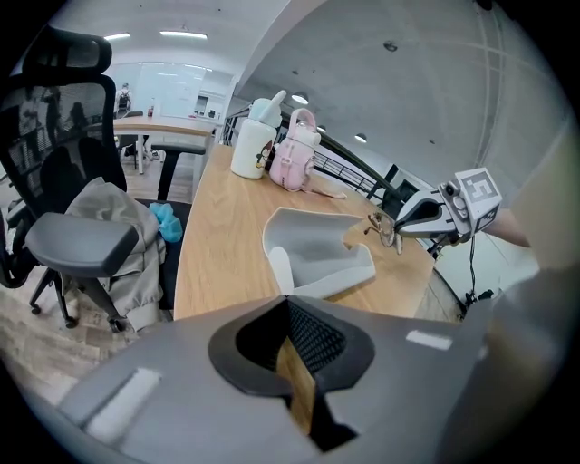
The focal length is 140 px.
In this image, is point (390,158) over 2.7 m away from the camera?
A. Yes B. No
A
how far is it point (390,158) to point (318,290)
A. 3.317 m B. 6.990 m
B
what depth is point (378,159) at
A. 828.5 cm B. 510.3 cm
B
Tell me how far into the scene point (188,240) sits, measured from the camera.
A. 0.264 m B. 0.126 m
B
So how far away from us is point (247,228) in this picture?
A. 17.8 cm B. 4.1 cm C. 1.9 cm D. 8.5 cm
A
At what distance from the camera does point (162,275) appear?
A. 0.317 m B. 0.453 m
A
